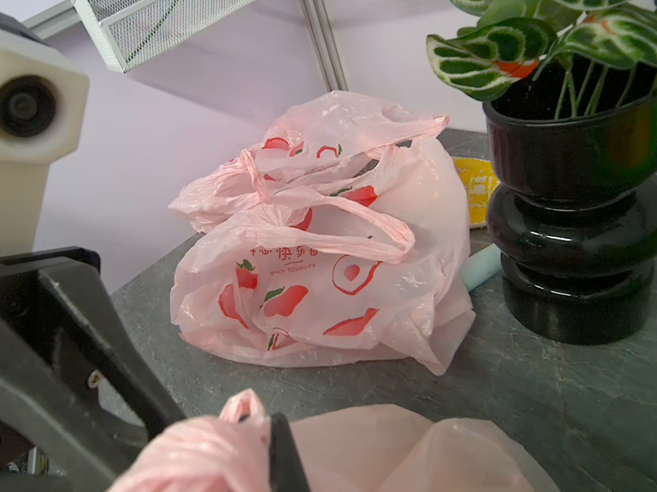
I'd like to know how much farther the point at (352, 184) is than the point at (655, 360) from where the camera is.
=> About 0.204m.
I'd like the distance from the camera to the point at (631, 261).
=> About 0.272m.
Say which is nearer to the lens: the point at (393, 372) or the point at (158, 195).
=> The point at (393, 372).
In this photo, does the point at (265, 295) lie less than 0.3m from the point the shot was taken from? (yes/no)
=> No.
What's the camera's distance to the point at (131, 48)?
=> About 0.425m.
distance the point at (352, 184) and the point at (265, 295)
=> About 0.184m.
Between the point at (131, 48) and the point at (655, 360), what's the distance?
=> About 0.580m.
